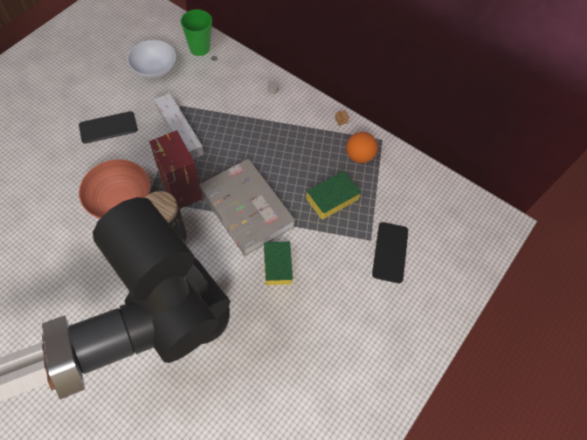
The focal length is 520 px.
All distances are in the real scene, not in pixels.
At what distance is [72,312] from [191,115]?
23.16 inches

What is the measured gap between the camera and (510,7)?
4.042ft

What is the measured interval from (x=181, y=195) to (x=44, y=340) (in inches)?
20.77

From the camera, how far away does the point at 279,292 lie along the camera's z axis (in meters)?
1.158

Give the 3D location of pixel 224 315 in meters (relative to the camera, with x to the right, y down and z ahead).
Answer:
(-0.148, 0.203, 1.088)

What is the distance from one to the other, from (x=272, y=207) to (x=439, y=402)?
1074 millimetres

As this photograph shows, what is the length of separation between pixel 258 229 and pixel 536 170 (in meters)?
0.878

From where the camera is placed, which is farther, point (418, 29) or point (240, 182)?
point (418, 29)

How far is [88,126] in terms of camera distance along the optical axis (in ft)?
4.352

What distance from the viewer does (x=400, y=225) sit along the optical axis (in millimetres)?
1248

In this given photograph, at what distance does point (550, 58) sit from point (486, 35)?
0.162m

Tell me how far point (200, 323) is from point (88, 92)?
3.008ft

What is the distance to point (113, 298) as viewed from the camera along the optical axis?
112.5cm

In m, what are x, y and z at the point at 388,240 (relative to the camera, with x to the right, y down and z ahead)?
(0.222, 0.049, 1.227)

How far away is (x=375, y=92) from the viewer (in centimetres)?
171.5

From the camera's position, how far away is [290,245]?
1.176 meters

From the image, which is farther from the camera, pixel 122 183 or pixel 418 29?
pixel 418 29

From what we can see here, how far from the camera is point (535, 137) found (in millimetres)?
1456

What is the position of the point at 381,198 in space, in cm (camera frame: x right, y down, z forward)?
(21.6, -5.3, 128.9)

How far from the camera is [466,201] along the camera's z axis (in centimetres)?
130.1
